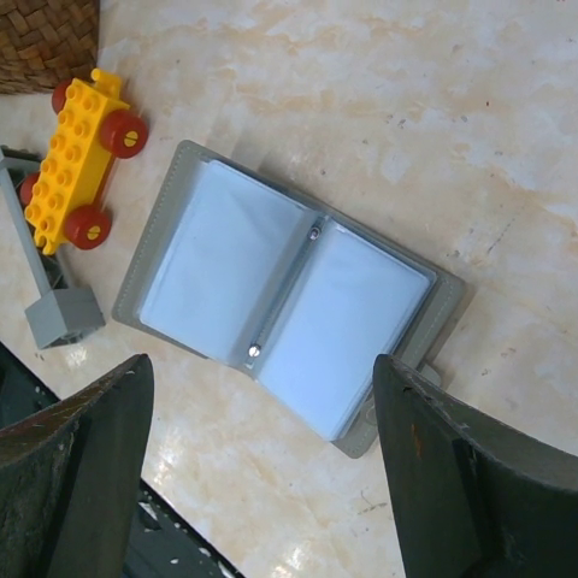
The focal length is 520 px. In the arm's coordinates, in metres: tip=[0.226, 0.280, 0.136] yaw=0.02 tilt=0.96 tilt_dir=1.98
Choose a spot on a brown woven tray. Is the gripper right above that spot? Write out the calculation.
Brown woven tray: at (41, 29)
Where the gripper would land: (377, 334)
Error right in the image ≈ -0.199 m
Error up in the image ≈ 0.177 m
Image right, in the arm's axes = (cos(yaw), sin(yaw)) = (cos(0.02), sin(0.02)) = (1.000, 0.020)
Image up, in the arm's axes = (-sin(yaw), cos(yaw)) = (-0.020, 1.000)
Move = error right × image right + error up × image up = -0.199 × (1.000, 0.020) + 0.177 × (-0.020, 1.000) = (-0.203, 0.173) m
Target = tip + move = (0.226, 0.280) + (-0.203, 0.173) = (0.023, 0.453) m
Length of the move = √((-0.203)² + 0.173²) = 0.267 m
Lined up (within 0.02 m)? 0.267 ≥ 0.02, so no
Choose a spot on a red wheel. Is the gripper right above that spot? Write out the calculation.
Red wheel: at (122, 129)
Where the gripper would land: (377, 334)
Error right in the image ≈ -0.150 m
Error up in the image ≈ 0.114 m
Image right, in the arm's axes = (cos(yaw), sin(yaw)) = (cos(0.02), sin(0.02)) = (1.000, 0.020)
Image up, in the arm's axes = (-sin(yaw), cos(yaw)) = (-0.020, 1.000)
Move = error right × image right + error up × image up = -0.150 × (1.000, 0.020) + 0.114 × (-0.020, 1.000) = (-0.152, 0.111) m
Target = tip + move = (0.226, 0.280) + (-0.152, 0.111) = (0.074, 0.391) m
Length of the move = √((-0.152)² + 0.111²) = 0.188 m
Lined up (within 0.02 m)? 0.188 ≥ 0.02, so no
